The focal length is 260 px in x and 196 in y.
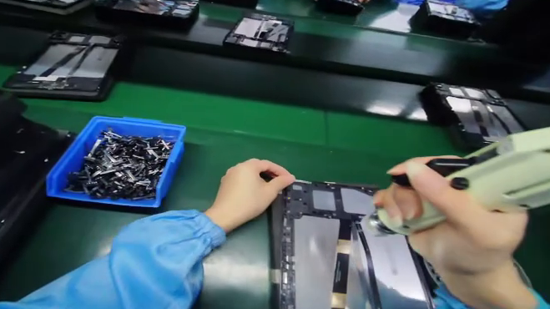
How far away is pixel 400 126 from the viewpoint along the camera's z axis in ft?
1.769

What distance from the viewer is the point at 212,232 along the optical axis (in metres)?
0.251

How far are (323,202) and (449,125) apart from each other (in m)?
0.379

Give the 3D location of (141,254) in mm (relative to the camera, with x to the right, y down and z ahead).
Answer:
(-112, 110, 219)

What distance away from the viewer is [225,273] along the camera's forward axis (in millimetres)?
294

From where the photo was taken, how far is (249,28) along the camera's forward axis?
65.4 cm

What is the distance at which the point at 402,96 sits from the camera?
1.953 feet

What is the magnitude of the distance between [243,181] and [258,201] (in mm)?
32

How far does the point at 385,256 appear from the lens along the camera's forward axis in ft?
1.292

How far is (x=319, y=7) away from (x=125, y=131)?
896mm

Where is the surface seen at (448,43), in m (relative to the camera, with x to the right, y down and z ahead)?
(0.562, -0.487, 0.891)

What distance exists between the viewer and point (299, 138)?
1.499 ft

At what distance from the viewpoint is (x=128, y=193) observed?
0.296 meters

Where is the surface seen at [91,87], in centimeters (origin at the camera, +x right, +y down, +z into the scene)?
(-31.5, -15.2, 40.4)

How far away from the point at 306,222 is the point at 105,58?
524 millimetres

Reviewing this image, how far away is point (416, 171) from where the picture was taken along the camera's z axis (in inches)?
6.82
